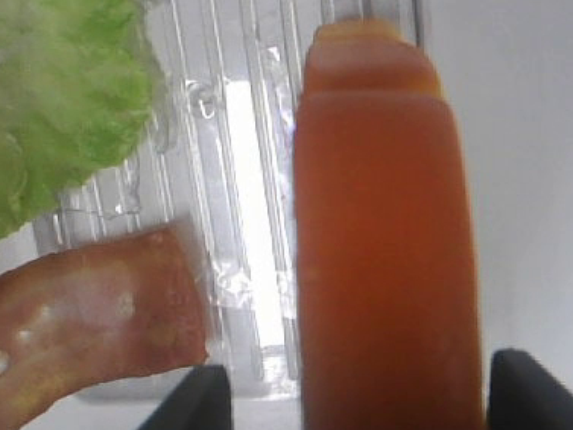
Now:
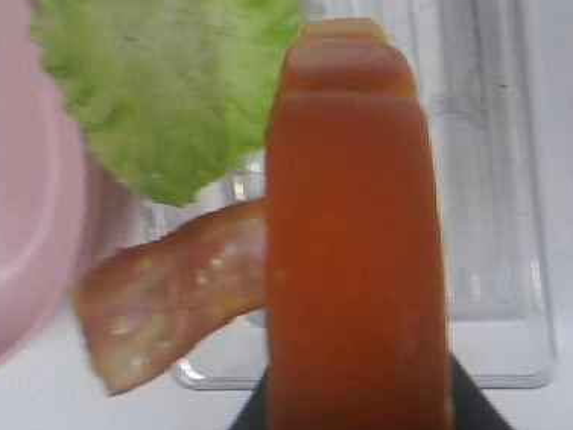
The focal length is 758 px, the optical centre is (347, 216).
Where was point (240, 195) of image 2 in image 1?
[60, 241]
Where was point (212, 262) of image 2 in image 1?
[16, 336]
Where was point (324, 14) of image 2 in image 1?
[165, 2]
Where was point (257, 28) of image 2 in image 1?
[71, 19]
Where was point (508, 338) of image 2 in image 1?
hidden
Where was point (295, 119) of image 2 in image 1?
moved
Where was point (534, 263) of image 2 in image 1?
hidden
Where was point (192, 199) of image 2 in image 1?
out of view
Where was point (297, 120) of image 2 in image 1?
moved
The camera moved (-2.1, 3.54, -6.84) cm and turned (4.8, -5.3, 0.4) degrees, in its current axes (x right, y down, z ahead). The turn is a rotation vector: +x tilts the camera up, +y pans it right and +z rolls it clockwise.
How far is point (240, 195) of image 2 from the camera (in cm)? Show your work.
Match in image 1: (60, 241)
Lens distortion: small
Without the rotation = (60, 241) rotated by (-4.8, 5.3, -0.4) degrees = (137, 305)
Parallax in y = 305 - 195 = 110 px
Pixels from centre = 305 - 216 = 89 px
Depth = (focal length * move down - pixels from centre * move ahead) / parallax = (758 * 3.54 - 89 * (-6.84)) / 110 = (2683.32 - (-608.76)) / 110 = 3292.08 / 110 = 29.9 cm
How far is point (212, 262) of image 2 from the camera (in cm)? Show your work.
Match in image 1: (16, 336)
Lens distortion: small
Without the rotation = (16, 336) rotated by (-4.8, 5.3, -0.4) degrees = (93, 399)
Parallax in y = 399 - 262 = 137 px
Pixels from centre = 399 - 216 = 183 px
Depth = (focal length * move down - pixels from centre * move ahead) / parallax = (758 * 3.54 - 183 * (-6.84)) / 137 = (2683.32 - (-1251.72)) / 137 = 3935.04 / 137 = 28.7 cm
